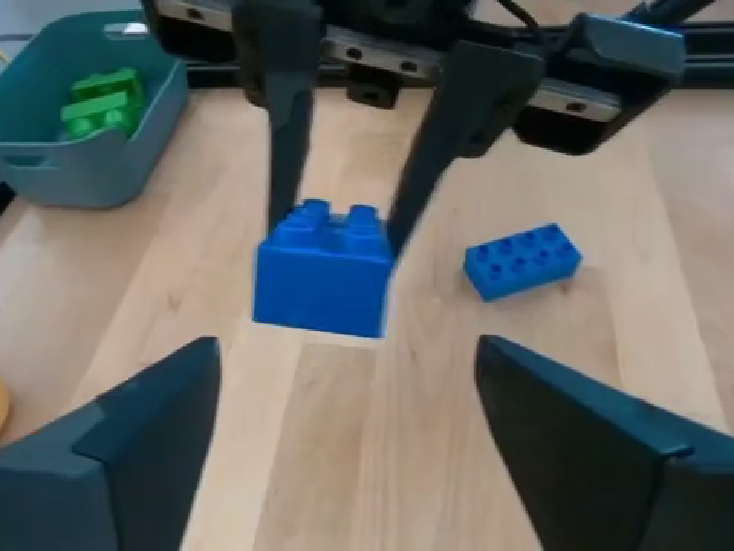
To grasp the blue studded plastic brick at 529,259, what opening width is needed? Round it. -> 0.04 meters
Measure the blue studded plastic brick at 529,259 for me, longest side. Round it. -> 0.07 meters
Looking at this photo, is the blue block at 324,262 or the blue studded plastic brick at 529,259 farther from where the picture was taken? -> The blue studded plastic brick
